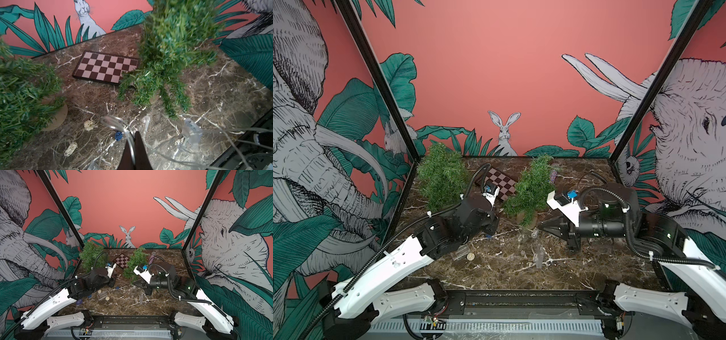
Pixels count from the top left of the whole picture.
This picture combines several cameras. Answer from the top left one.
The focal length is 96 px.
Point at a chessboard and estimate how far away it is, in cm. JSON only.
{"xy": [106, 67], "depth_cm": 42.9}
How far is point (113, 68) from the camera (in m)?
0.43
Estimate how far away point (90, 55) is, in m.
0.46
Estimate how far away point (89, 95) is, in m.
0.40
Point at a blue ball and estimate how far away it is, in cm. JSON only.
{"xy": [118, 136], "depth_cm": 31.6}
